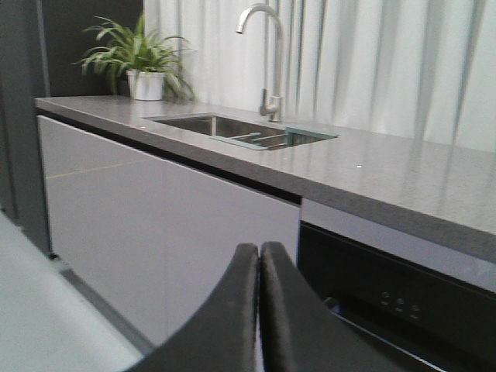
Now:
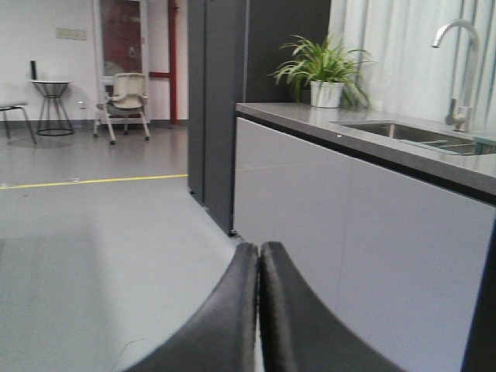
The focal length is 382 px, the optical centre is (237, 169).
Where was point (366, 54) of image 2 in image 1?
[184, 42]
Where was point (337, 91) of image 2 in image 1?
[157, 82]
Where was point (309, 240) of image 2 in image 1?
[131, 257]
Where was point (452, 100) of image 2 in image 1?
[264, 90]
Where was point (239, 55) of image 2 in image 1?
[31, 39]
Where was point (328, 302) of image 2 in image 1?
[157, 324]
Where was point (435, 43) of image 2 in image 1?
[240, 29]
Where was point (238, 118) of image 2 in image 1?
[39, 117]
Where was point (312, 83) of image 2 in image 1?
[128, 73]
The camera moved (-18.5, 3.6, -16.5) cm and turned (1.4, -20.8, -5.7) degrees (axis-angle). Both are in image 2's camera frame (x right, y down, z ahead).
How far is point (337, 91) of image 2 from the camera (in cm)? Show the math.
In image 1: (157, 82)
Lens distortion: small
Corrected for the turn = (157, 82) rotated by (-1.4, 20.8, 5.7) degrees = (306, 92)
Parallax in x = 306 - 337 = -31 px
Pixels from centre = 306 - 237 = 69 px
Depth = (focal length × move right - pixels from centre × move ahead) / parallax = (382 × (-18.5) - 69 × (-16.5)) / (-31) = (-7067 - (-1138.5)) / (-31) = -5928.5 / (-31) = 191.2 cm
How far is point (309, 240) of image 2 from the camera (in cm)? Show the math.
In image 1: (131, 257)
Lens distortion: small
Corrected for the turn = (131, 257) rotated by (-1.4, 20.8, 5.7) degrees = (264, 260)
Parallax in x = 264 - 309 = -45 px
Pixels from centre = 264 - 237 = 27 px
Depth = (focal length × move right - pixels from centre × move ahead) / parallax = (382 × (-18.5) - 27 × (-16.5)) / (-45) = (-7067 - (-445.5)) / (-45) = -6621.5 / (-45) = 147.1 cm
